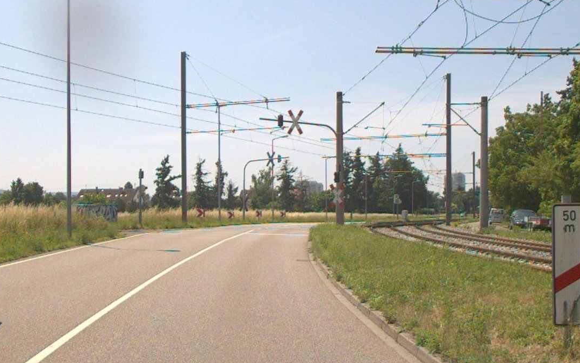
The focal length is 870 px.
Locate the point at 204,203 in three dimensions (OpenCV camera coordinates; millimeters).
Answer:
(-5732, 1371, 57920)

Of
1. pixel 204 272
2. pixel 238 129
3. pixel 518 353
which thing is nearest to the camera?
pixel 518 353

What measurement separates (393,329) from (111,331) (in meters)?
3.36

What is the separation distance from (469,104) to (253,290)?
1442 inches

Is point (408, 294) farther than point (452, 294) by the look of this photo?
Yes

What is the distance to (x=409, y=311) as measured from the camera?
10801 millimetres

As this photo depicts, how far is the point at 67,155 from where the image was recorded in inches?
1155

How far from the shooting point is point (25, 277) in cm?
1675

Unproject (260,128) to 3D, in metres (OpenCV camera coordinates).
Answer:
(-1.82, -3.10, 53.62)

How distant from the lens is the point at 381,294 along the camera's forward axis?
12.8 m

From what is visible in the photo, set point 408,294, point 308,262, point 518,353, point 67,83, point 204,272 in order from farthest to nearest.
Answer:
point 67,83
point 308,262
point 204,272
point 408,294
point 518,353

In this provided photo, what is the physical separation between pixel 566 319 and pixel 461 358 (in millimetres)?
1077

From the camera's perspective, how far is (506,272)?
11.7m

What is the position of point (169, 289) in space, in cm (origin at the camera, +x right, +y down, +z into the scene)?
(-209, 179, 1498)

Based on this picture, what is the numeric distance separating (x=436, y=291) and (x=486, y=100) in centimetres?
3925

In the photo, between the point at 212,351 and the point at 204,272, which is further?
the point at 204,272

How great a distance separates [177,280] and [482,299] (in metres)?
7.69

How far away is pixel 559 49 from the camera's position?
27.8m

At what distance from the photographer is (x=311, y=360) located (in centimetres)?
851

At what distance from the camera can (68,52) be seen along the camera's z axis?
2957 cm

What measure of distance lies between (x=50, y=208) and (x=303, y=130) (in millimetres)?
13754

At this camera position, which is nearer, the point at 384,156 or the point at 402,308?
the point at 402,308

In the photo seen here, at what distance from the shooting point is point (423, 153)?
76.3 meters
